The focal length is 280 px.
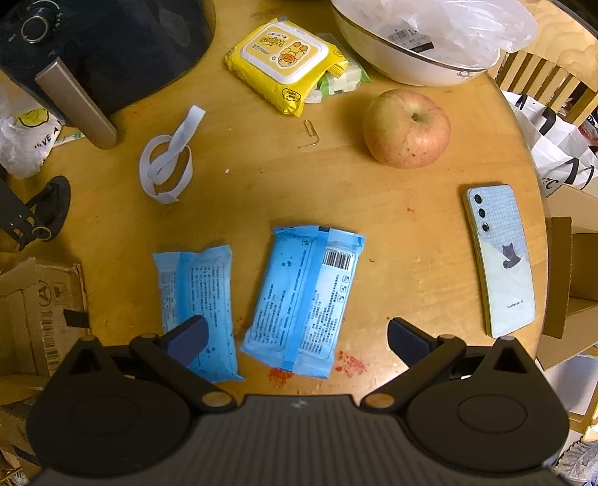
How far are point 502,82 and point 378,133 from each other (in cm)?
38.4

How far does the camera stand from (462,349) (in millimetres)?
76

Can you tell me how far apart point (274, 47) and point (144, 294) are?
285mm

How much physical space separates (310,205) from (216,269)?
0.102 metres

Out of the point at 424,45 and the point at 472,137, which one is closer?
the point at 424,45

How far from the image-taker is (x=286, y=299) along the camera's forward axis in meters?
0.227

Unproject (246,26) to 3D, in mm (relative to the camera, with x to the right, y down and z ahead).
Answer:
(-72, -317, 288)

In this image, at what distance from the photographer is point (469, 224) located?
246 mm

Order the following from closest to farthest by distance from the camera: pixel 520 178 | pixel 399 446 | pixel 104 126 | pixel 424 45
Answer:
pixel 399 446
pixel 424 45
pixel 104 126
pixel 520 178

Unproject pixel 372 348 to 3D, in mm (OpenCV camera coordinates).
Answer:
(68, 87, 235)

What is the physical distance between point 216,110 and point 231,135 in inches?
1.62

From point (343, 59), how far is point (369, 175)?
0.393ft

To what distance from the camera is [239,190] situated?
0.257 metres

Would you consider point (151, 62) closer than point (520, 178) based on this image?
Yes

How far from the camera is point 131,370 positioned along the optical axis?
7.5 cm

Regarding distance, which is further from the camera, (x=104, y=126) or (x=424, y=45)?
(x=104, y=126)

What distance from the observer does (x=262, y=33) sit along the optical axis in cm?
23.5

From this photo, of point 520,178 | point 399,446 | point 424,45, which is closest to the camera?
point 399,446

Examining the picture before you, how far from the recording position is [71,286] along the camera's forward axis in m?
0.228

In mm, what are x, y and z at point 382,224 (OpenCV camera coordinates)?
(78, -26, 249)

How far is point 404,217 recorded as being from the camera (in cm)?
24.9

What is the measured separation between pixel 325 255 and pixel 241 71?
21.7 cm

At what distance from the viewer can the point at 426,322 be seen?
0.775ft
